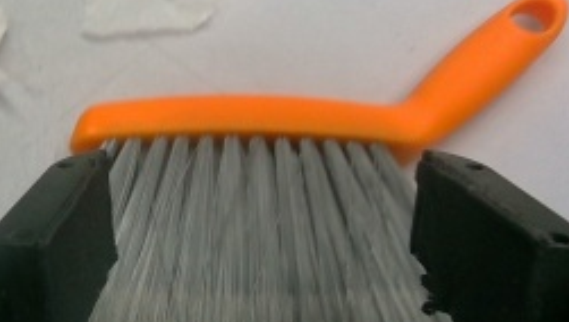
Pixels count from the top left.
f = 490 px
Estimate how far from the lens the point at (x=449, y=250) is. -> Approximately 9.1 cm.
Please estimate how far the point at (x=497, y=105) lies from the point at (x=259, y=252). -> Approximately 12.0 cm.
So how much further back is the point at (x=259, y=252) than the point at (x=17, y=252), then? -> Approximately 7.7 cm.
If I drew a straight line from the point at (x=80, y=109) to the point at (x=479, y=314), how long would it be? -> Approximately 14.8 cm.
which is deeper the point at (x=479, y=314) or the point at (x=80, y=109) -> The point at (x=80, y=109).
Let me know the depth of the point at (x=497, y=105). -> Approximately 20.4 cm.
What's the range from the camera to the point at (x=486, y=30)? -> Approximately 20.7 cm.
